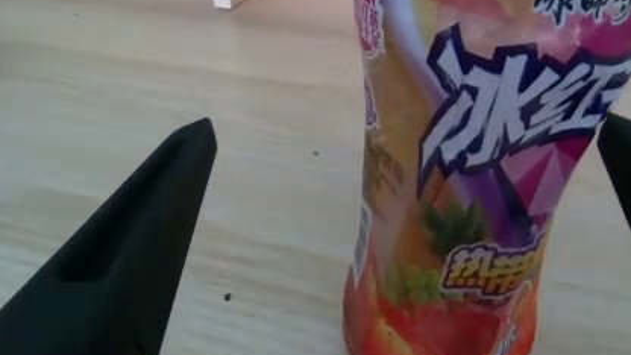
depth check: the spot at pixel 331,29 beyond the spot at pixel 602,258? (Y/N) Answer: Y.
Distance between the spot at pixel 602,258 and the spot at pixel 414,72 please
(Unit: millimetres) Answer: They're about 185mm apart.
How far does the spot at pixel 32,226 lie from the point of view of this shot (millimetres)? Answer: Estimated at 250mm.
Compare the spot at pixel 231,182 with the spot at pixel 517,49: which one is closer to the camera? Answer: Closer: the spot at pixel 517,49
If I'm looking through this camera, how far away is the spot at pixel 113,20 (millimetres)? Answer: Approximately 453mm.
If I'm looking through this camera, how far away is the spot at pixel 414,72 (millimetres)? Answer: About 87mm.
